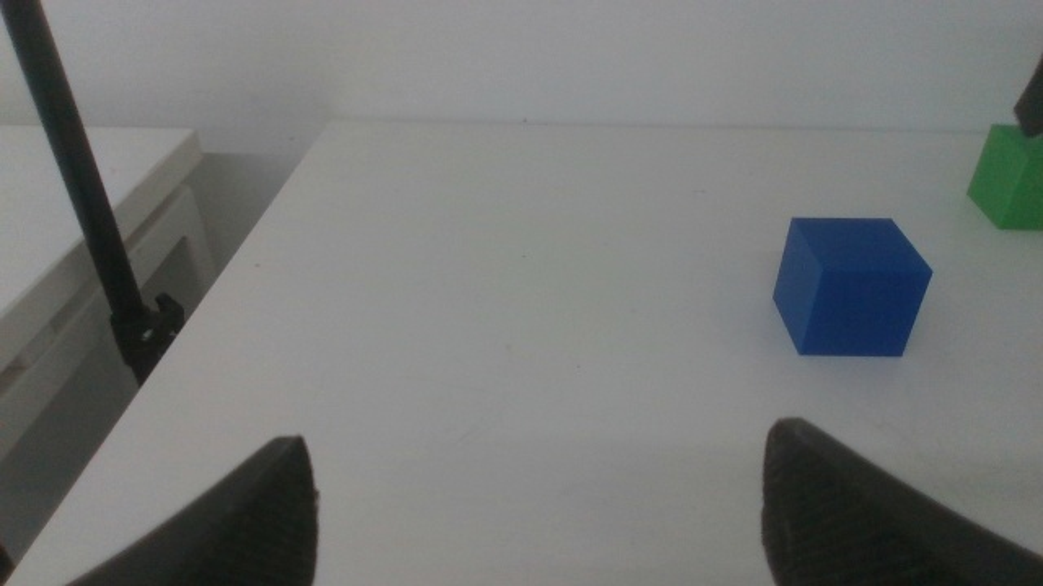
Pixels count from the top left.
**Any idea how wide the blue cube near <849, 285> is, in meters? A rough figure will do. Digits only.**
0.07

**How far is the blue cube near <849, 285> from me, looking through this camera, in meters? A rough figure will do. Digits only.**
0.34

